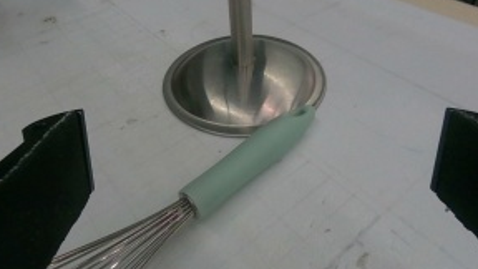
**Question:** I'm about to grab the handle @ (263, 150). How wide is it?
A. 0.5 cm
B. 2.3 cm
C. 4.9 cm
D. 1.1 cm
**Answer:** B. 2.3 cm

